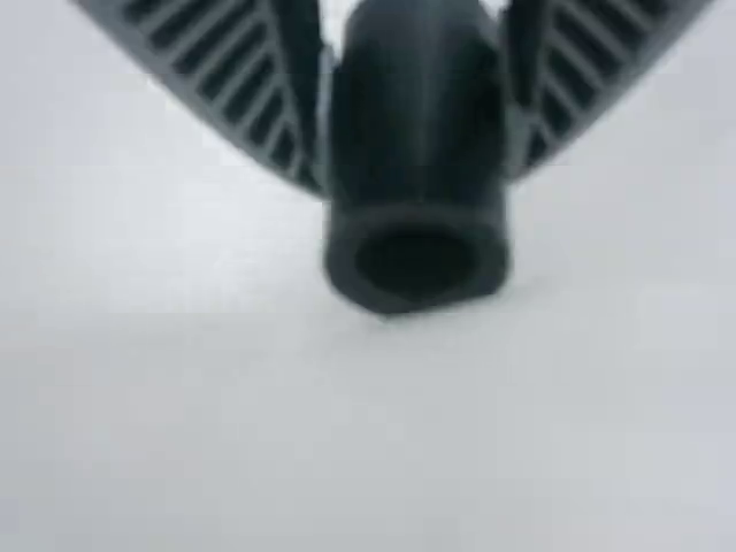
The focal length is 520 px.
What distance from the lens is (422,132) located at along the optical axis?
0.07 metres

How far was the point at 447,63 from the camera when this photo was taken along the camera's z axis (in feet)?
0.26

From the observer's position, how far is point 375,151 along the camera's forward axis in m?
0.08

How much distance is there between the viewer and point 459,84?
7.9cm

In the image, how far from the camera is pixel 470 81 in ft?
0.26

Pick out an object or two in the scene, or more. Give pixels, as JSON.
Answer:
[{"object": "black sleeve", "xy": [416, 259]}]

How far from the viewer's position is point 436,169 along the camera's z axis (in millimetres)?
74

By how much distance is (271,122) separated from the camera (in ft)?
0.26

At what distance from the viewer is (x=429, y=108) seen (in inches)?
3.01
